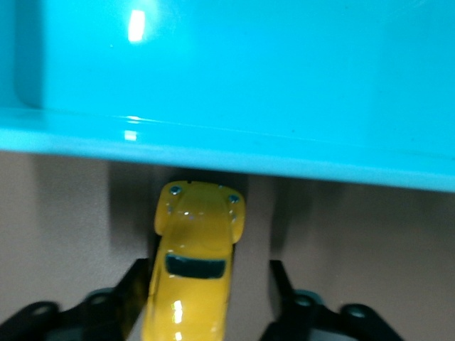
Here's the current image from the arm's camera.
Does the hand's line of travel pass the turquoise bin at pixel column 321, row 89 at a distance of 2 inches or less? (yes/no) -> No.
How much up or down, in gripper terms, separates the jaws' aim from the yellow beetle car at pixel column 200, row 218 (inches)? -> You need 1.6 inches up.
How far ahead, along the approach direction, is the turquoise bin from the gripper fingers (inches)? -> 0.3 inches along the approach axis.
